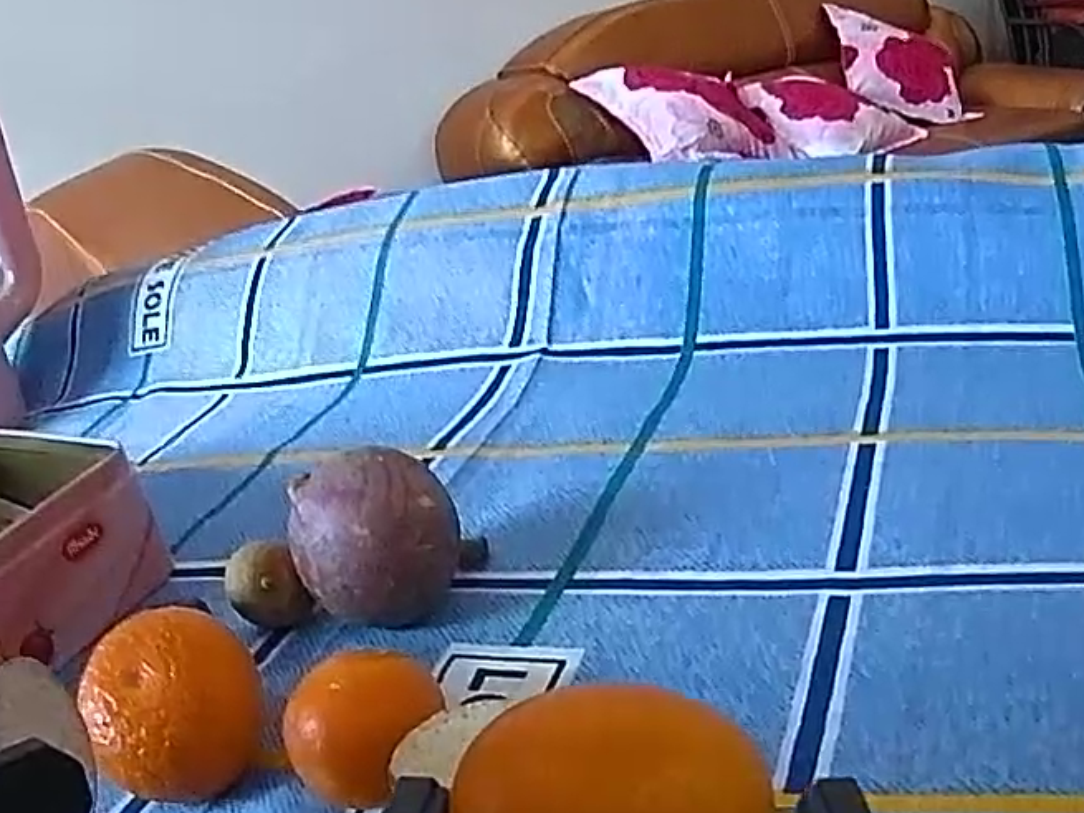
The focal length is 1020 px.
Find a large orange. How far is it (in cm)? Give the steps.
Position in the image: (353, 704)
Edge pixels: (311, 790), (398, 651)
Apparent size = sqrt((398 - 311)^2 + (790 - 651)^2) = 164 px
Actual size: about 3.6 cm
Distance from the camera = focal length * actual size / apparent size = 1020 * 3.6 / 164 = 22.4 cm
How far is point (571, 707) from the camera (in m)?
0.116
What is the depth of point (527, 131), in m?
2.356
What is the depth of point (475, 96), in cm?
248.0
